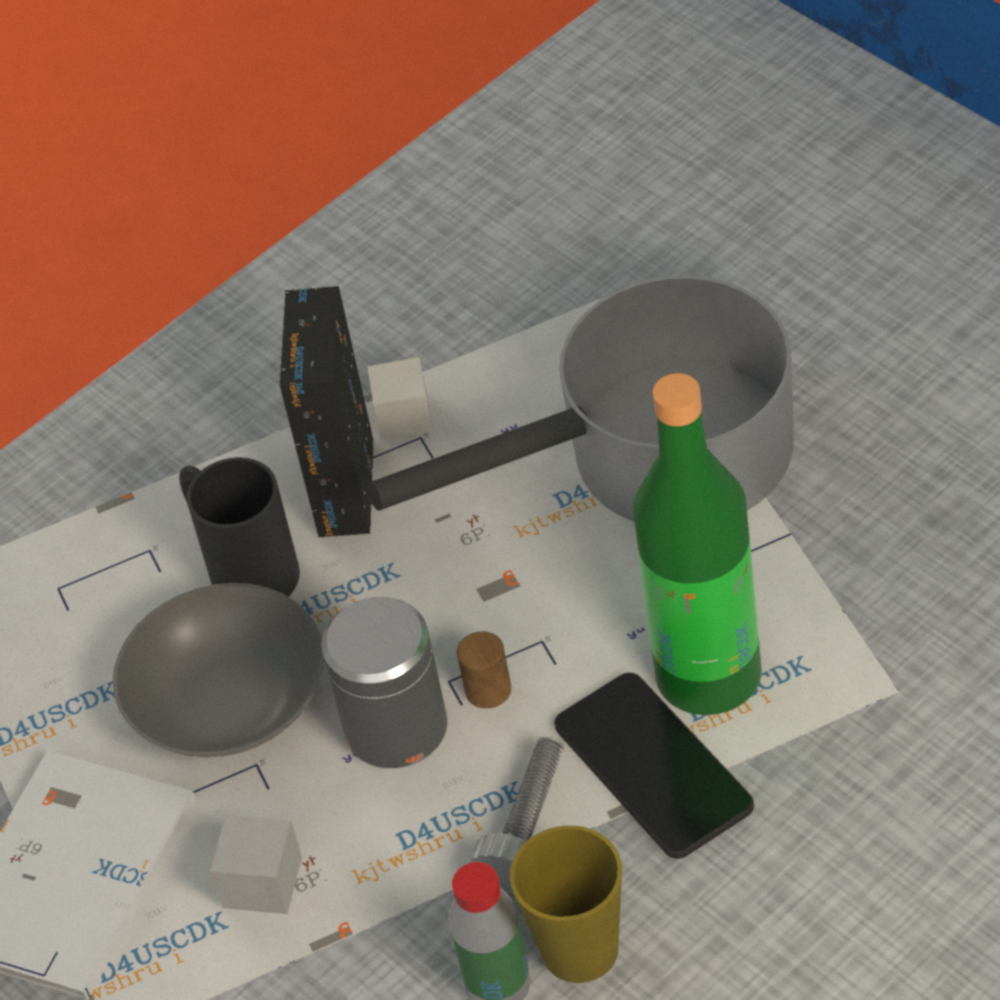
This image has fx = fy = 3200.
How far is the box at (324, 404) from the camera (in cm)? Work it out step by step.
Physical size ≈ 19.5 cm
Endpoints: (298, 289), (354, 534)
Size in the image = √((354 - 298)² + (534 - 289)²) = 251 px
Distance = focal length × physical size / size in the image = 3200 × 19.5 / 251 = 248.6 cm
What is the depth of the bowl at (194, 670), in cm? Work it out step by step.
Physical size ≈ 15.1 cm
Endpoints: (114, 670), (322, 670)
Size in the image = 322 - 114 = 208 px
Distance = focal length × physical size / size in the image = 3200 × 15.1 / 208 = 232.3 cm
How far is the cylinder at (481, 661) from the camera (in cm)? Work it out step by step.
Physical size ≈ 5.7 cm
Endpoints: (476, 632), (491, 707)
Size in the image = √((491 - 476)² + (707 - 632)²) = 76 px
Distance = focal length × physical size / size in the image = 3200 × 5.7 / 76 = 240.0 cm
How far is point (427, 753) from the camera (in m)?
2.25
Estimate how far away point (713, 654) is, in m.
2.20
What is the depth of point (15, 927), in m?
2.19
